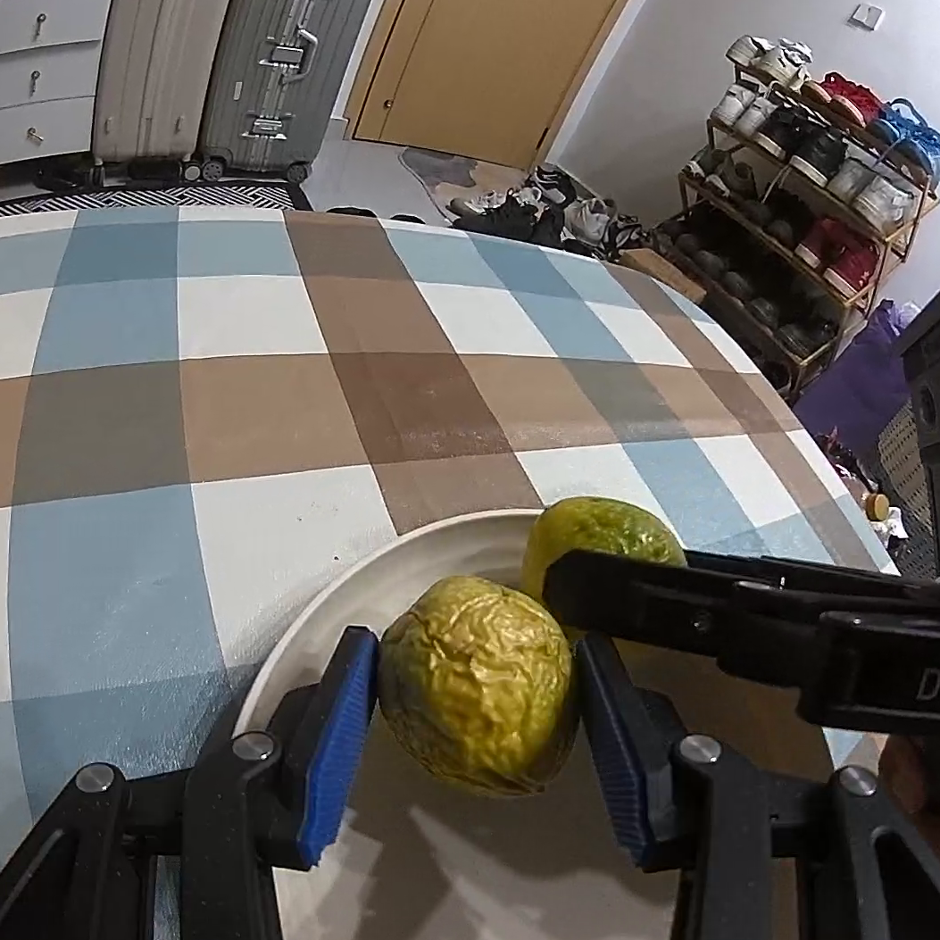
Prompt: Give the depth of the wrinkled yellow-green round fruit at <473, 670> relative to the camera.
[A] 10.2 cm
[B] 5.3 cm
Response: [A] 10.2 cm

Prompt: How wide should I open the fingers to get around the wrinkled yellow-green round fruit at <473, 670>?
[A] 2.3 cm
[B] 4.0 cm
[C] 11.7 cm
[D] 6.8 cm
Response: [B] 4.0 cm

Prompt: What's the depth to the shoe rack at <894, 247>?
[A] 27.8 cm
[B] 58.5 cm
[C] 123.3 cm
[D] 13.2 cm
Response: [C] 123.3 cm

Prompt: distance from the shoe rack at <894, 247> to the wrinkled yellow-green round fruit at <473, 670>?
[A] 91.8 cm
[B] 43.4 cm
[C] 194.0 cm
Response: [C] 194.0 cm

